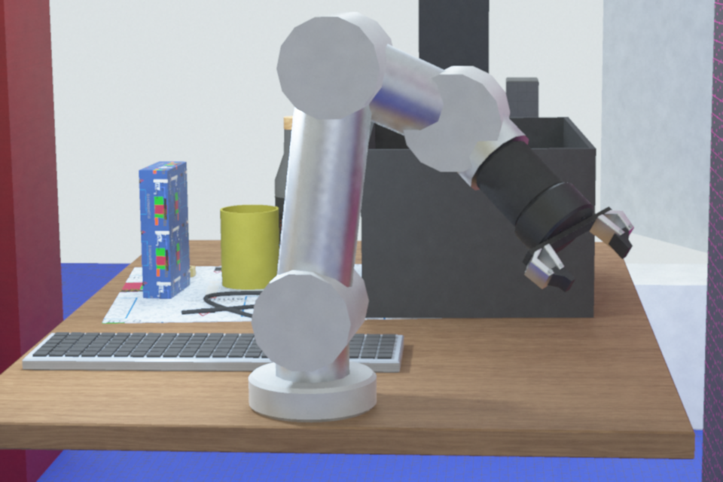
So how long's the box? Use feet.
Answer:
0.6 feet
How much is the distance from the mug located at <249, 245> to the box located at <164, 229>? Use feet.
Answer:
0.4 feet
